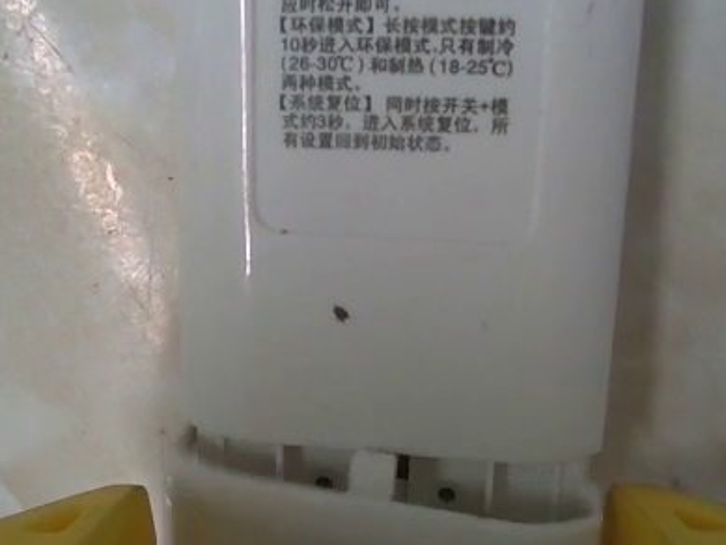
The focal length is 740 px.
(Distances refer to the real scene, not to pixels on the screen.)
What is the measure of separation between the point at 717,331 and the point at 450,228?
0.144 feet

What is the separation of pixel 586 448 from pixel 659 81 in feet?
0.156

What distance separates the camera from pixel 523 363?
0.086 m

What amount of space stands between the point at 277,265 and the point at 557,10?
4.2cm

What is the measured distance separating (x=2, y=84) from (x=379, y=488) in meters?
0.076

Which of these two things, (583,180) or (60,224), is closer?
(583,180)

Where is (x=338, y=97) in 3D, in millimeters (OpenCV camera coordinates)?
(-3, -19, 80)

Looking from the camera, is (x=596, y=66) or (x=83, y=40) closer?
(x=596, y=66)

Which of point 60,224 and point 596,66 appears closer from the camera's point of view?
point 596,66

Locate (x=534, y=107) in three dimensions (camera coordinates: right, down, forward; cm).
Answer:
(1.9, -1.8, 7.9)

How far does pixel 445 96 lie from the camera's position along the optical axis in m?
0.079

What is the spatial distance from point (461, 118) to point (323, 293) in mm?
25

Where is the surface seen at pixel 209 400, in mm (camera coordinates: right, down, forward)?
(-19, 16, 92)

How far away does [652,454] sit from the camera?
4.10 inches

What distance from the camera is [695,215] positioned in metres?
0.096

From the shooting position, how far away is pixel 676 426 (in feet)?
0.337

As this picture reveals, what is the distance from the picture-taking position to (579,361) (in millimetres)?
86

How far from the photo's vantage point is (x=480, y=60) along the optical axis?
0.257 ft

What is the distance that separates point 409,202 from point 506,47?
2.0cm

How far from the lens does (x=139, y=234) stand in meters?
0.106

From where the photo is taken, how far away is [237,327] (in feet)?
0.291
